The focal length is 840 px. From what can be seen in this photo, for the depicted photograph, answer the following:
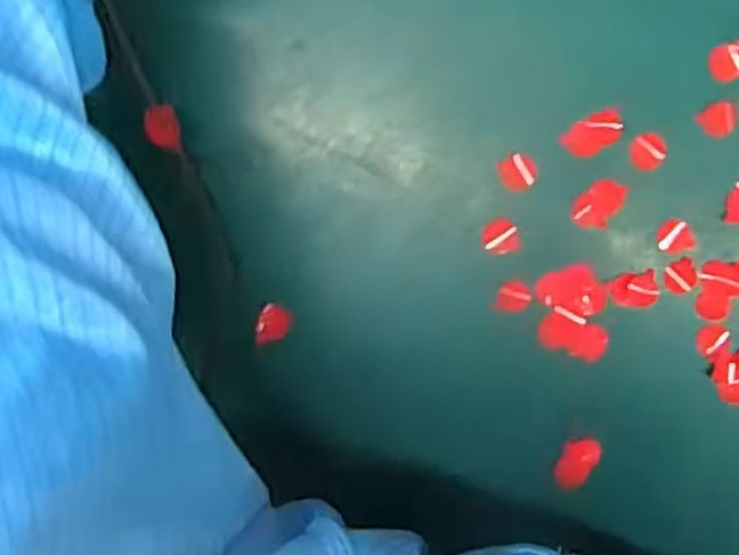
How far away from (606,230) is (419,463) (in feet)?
0.461

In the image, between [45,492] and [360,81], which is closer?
[45,492]

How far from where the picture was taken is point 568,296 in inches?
15.18

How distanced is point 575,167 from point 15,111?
0.217m

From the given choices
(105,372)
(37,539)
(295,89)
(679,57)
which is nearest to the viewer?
(37,539)

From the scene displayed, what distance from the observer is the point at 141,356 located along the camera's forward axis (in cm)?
26.3

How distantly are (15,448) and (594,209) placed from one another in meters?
0.255

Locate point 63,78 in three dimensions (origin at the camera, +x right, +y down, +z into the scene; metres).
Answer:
(-0.096, -0.065, 0.311)

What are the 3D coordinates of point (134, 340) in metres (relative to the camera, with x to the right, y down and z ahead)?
(-0.065, 0.019, 0.263)

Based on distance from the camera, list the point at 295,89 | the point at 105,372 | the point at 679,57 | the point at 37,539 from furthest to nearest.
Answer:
the point at 295,89, the point at 679,57, the point at 105,372, the point at 37,539

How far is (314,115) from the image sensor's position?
39.9 cm

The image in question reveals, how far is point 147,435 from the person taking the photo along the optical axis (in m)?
0.256

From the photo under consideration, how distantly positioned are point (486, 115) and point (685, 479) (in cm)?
19.6

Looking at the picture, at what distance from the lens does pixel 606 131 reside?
1.225 ft

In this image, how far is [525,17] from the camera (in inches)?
14.69

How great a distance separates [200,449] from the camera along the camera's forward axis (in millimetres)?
281

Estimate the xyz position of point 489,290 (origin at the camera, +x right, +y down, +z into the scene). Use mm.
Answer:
(57, 6, 394)

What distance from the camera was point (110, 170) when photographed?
0.304 m

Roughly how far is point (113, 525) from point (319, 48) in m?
0.237

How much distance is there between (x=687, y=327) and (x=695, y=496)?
83mm

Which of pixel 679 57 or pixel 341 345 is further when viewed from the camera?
pixel 341 345

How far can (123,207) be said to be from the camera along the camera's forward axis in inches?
12.09

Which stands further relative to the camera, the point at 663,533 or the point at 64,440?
the point at 663,533
